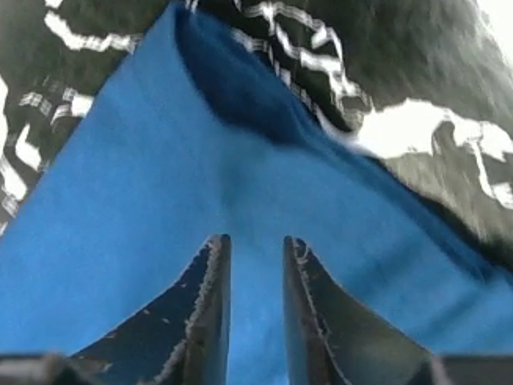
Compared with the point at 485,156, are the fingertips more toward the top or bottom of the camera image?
bottom

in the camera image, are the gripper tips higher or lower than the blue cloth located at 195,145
lower

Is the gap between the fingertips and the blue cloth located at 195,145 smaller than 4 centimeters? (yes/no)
no

